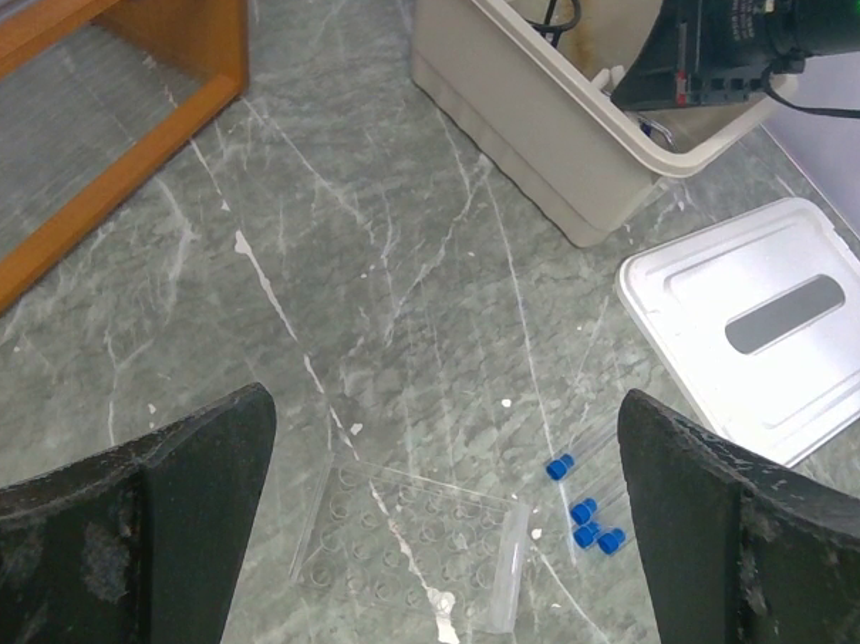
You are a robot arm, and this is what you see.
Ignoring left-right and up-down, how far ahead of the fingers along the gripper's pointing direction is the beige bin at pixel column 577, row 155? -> 0.31 m
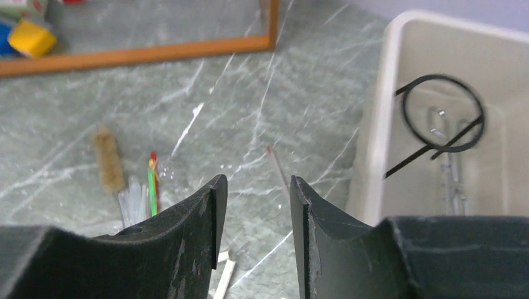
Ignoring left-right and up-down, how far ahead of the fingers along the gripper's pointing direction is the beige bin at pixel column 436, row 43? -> 0.19 m
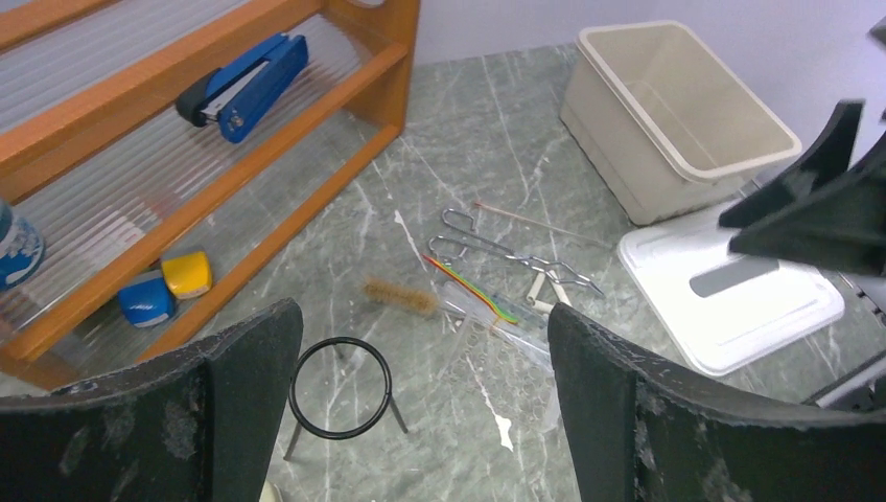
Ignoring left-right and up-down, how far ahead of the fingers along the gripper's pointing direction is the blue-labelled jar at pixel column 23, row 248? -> 0.12 m
